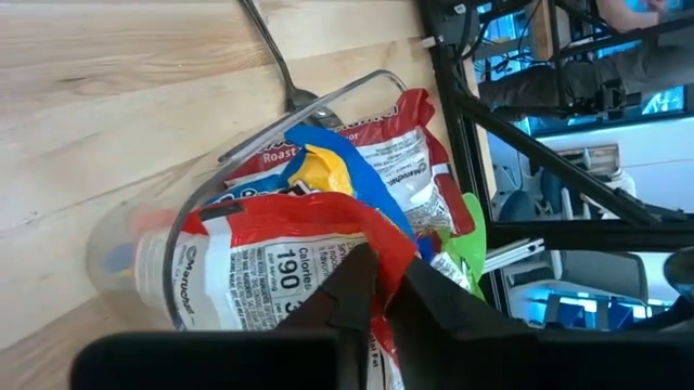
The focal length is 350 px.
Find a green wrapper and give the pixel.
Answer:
[475,256]

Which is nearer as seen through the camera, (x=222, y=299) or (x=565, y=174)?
(x=222, y=299)

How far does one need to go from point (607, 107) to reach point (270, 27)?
1.603m

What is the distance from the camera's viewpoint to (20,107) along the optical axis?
150mm

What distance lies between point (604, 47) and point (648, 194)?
3.002 meters

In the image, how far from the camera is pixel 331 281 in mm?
78

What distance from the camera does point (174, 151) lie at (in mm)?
202

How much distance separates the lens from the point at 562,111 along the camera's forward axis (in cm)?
162.6

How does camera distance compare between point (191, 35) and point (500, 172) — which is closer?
point (191, 35)

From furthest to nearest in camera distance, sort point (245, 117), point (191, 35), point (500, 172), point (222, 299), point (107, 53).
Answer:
point (500, 172) > point (245, 117) > point (191, 35) > point (107, 53) > point (222, 299)

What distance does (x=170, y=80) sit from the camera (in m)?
0.203

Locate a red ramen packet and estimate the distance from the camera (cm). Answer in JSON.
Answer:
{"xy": [284, 257], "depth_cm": 10.9}

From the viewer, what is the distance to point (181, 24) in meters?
0.209

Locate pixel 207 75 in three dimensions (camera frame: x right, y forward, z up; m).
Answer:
(-0.090, 0.221, 0.078)

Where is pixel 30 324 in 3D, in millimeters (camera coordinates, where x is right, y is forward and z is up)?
(-137, 149, -54)

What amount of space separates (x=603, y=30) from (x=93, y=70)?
6.551 feet

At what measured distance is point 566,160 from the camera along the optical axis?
0.462m

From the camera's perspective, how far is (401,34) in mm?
428

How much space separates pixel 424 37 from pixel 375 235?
1.491 ft
